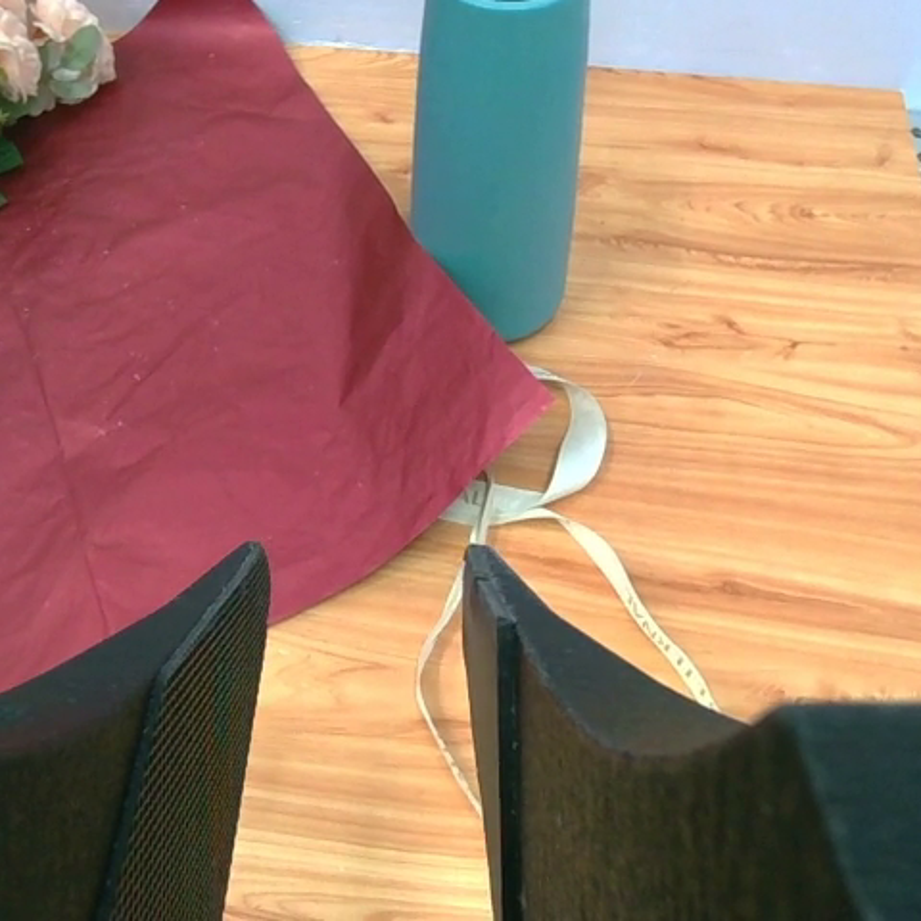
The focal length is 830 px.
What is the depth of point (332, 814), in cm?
37.7
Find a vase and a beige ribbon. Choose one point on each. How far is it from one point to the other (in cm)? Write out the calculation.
Vase: pixel (505, 47), depth: about 35.1 cm
Beige ribbon: pixel (494, 503), depth: about 45.5 cm
Gap in the image plane: about 20.1 cm
Depth gap = 45.5 - 35.1 = 10.4 cm
Distance = sqrt(gap in the image plane^2 + depth gap^2) = sqrt(20.1^2 + 10.4^2) = 22.6 cm
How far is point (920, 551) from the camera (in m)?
0.44
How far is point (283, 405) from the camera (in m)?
0.49
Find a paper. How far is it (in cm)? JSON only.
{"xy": [194, 373], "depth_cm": 50.8}
